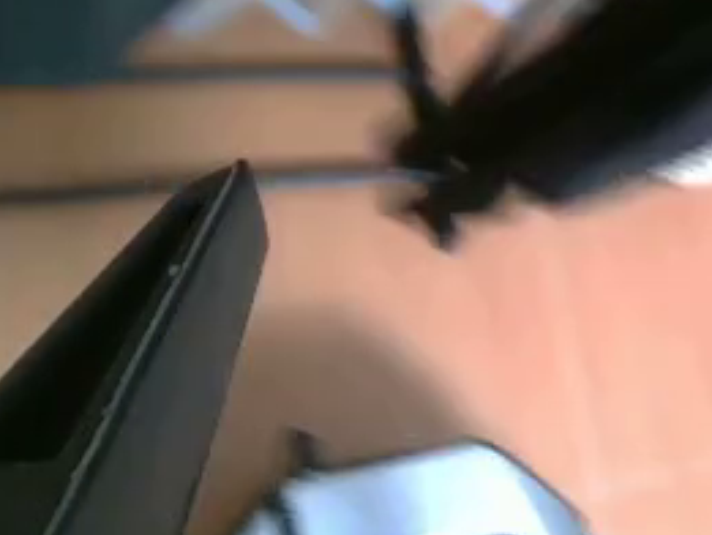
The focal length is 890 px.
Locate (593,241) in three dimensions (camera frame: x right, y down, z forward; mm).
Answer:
(394, -44, 1449)

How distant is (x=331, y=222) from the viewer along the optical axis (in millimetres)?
1330

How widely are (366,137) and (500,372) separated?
40.9 cm

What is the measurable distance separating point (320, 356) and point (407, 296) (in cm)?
15.7

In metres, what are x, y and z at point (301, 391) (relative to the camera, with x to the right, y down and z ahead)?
(-0.068, 0.166, 1.264)

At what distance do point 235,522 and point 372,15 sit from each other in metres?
0.78

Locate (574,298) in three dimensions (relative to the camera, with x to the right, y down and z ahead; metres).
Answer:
(0.351, 0.049, 1.411)

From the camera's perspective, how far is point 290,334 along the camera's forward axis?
1.28 m

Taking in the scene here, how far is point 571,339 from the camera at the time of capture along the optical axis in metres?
1.39

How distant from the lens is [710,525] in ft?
4.50

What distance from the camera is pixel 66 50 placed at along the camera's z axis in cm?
51.5

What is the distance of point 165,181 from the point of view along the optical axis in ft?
4.20

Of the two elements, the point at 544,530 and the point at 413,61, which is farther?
the point at 413,61

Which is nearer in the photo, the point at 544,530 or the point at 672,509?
the point at 544,530

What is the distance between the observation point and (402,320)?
132.6 cm

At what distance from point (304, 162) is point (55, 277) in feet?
1.19

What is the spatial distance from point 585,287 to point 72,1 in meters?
1.07

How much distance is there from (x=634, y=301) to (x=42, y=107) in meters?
0.92

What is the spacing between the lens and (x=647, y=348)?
142.4 centimetres

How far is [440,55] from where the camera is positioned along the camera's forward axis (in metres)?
1.46
